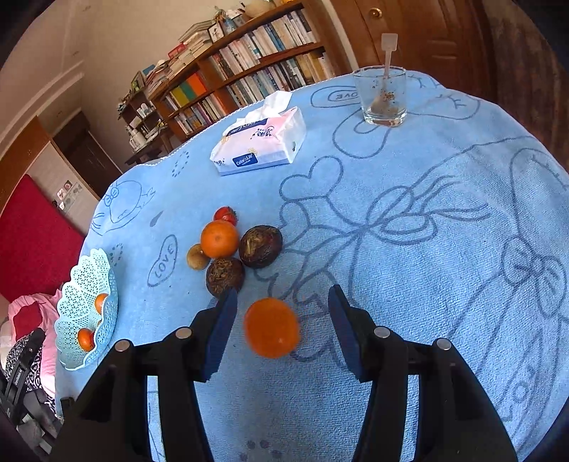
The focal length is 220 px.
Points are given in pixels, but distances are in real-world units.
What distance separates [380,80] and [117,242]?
53.3cm

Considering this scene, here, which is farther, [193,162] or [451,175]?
[193,162]

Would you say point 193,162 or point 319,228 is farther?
point 193,162

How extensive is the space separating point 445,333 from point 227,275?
6.78 inches

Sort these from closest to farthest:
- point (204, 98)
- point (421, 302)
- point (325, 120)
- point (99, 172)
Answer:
point (421, 302)
point (325, 120)
point (204, 98)
point (99, 172)

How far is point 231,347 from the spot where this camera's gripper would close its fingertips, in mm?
75

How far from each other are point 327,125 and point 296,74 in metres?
0.99

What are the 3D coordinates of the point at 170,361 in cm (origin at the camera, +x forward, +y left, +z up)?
(5.7, 3.7, -4.3)

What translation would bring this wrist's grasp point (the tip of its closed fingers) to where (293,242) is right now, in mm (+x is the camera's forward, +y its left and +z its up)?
(66, -8, 30)

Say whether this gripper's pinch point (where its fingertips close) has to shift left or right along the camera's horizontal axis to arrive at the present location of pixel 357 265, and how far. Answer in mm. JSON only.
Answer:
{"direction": "right", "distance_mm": 54}

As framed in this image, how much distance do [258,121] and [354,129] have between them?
0.426ft

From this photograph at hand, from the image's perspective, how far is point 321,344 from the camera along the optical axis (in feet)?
0.43

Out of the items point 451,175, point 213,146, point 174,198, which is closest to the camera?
point 451,175

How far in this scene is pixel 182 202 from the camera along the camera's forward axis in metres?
0.33

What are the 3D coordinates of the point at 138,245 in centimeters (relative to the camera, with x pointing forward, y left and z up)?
(32.4, 25.2, -2.0)

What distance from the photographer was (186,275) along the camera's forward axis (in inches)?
9.04

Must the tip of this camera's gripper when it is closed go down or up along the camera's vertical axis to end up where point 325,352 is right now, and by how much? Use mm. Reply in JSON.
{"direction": "down", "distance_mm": 41}

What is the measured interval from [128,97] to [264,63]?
6.276 ft

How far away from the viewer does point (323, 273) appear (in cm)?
16.4

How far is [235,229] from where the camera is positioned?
217 mm

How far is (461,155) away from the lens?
0.16 metres

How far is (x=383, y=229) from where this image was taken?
6.41 inches

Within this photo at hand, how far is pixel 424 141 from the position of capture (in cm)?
19.4

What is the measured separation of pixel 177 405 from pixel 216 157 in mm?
309

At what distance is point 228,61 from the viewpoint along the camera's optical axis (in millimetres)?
1030

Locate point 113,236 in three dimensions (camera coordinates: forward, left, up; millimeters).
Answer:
(376, 369, -5)
